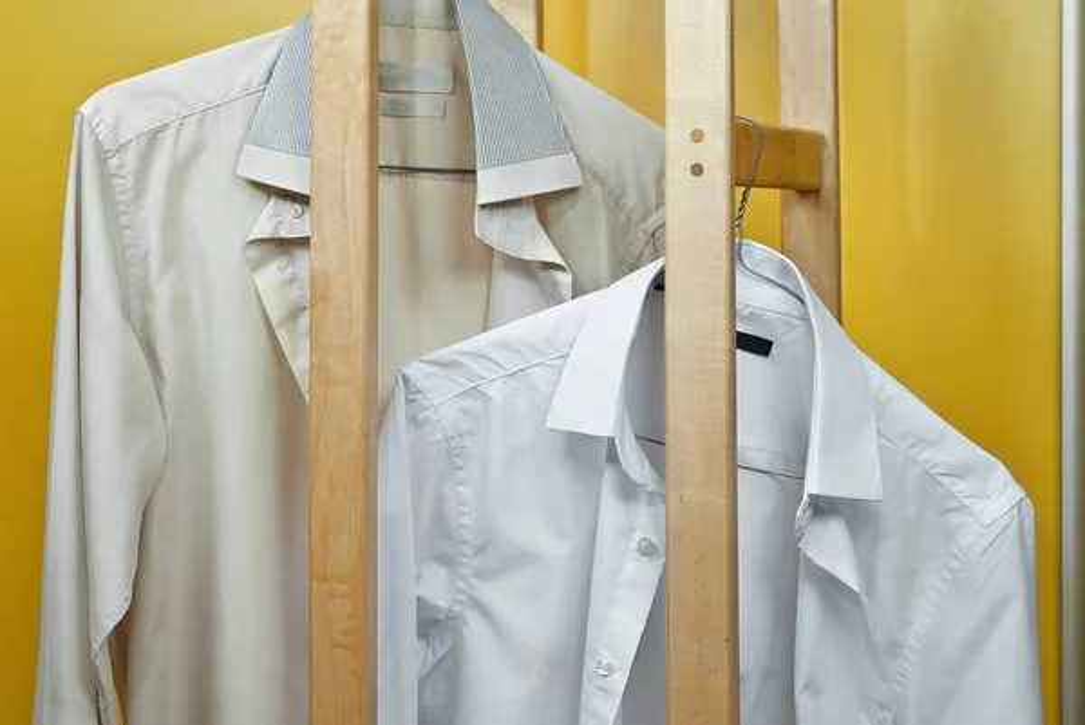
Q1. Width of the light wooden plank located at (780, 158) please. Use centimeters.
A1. 4.8 centimeters

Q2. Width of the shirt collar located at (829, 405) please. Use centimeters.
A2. 22.9 centimeters

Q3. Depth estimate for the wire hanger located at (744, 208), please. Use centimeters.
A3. 161.2 centimeters

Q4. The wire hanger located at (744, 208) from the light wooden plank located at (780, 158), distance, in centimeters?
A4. 5.0 centimeters

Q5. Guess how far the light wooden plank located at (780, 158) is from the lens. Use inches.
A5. 63.7 inches

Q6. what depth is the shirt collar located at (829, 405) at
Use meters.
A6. 1.442 meters

